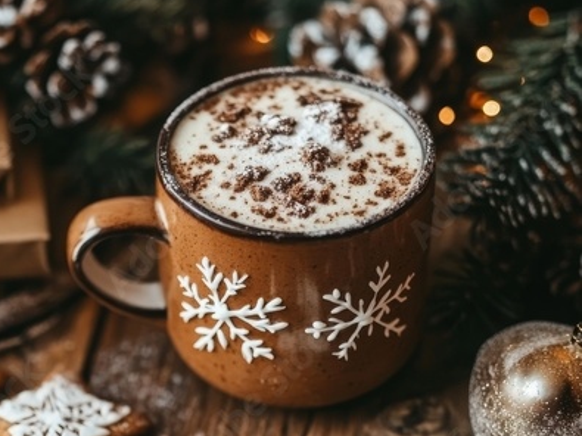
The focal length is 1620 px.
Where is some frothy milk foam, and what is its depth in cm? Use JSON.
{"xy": [295, 155], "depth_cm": 51.0}
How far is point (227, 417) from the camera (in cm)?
55.7
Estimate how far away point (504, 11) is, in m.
0.625
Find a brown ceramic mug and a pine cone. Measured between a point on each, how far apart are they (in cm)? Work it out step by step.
Brown ceramic mug: pixel (280, 236), depth: about 48.4 cm
Pine cone: pixel (380, 39), depth: about 59.3 cm
Difference in the image plane: about 8.9 cm
Depth difference = 59.3 - 48.4 = 10.9 cm
Distance = sqrt(difference in the image plane^2 + depth difference^2) = sqrt(8.9^2 + 10.9^2) = 14.1 cm
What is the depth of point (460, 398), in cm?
55.9
